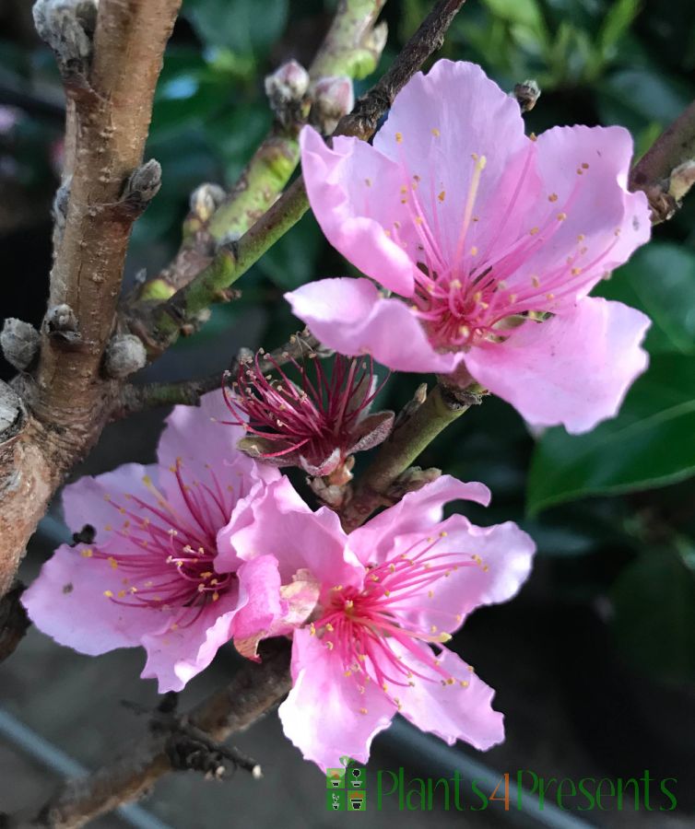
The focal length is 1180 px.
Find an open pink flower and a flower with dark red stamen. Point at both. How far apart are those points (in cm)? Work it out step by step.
Open pink flower: pixel (480, 249), depth ≈ 12.0 cm
Flower with dark red stamen: pixel (386, 613), depth ≈ 13.2 cm
Offset in the image plane ≈ 4.0 cm
Depth offset = 13.2 − 12.0 = 1.2 cm
Total distance = √(offset in the image plane² + depth offset²) = √(4.0² + 1.2²) = 4.2 cm
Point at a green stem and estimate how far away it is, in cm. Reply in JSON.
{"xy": [400, 454], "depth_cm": 11.7}
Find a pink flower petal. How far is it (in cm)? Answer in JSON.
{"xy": [451, 143], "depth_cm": 11.5}
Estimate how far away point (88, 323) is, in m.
0.117
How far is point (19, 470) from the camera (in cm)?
11.8
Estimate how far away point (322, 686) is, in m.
0.121
